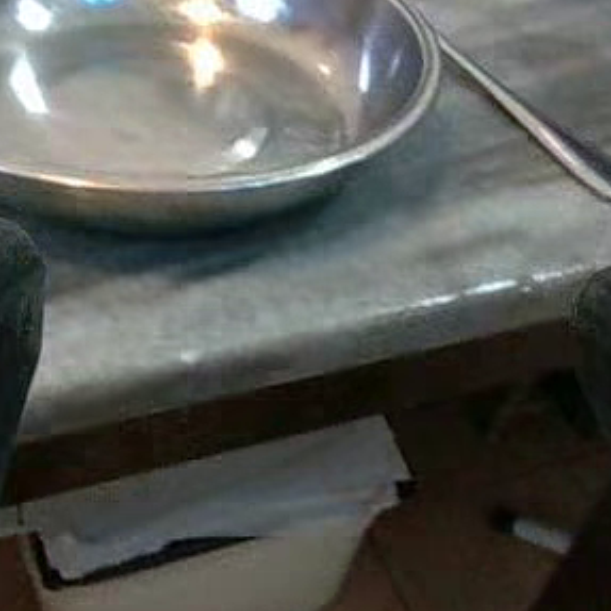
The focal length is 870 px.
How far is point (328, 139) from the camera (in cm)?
23.9
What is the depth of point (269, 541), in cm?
69.6
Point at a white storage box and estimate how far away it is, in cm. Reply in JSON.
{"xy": [162, 565], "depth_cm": 65.4}
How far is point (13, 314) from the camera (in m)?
0.089
